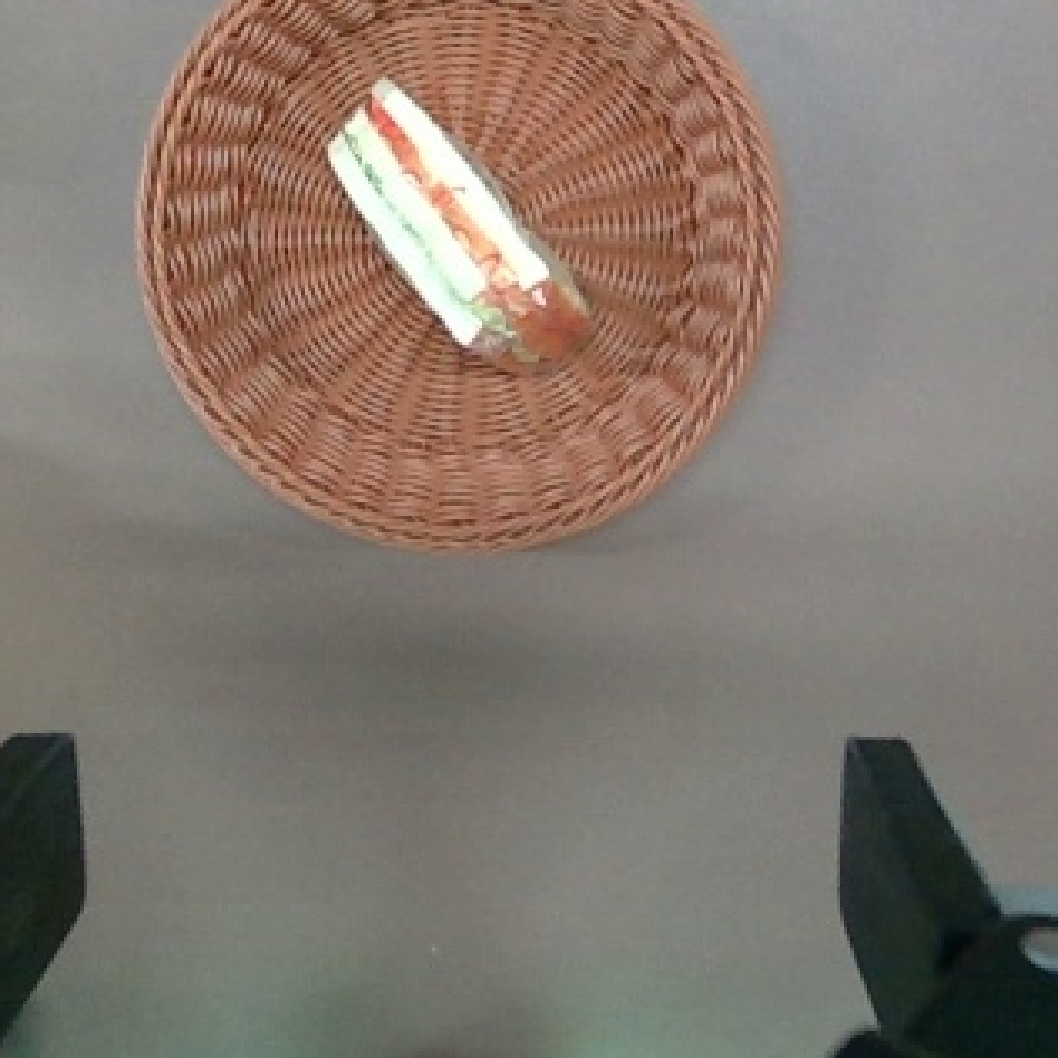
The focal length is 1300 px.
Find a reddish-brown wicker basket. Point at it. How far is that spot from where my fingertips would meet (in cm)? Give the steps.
Where the fingertips would meet: at (471, 757), depth ≈ 16.3 cm
Reddish-brown wicker basket: at (547, 48), depth ≈ 62.1 cm
Forward = object depth − fingertip depth = 62.1 − 16.3 = 45.8 cm
Right of the fingertips ≈ 0.2 cm
Down from the fingertips ≈ -19.3 cm
Distance = √(forward² + right² + down²) = √(45.8² + 0.2² + (-19.3)²) = 49.7 cm
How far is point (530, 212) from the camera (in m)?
0.629
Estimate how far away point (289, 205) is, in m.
0.633
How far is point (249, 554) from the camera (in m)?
0.667
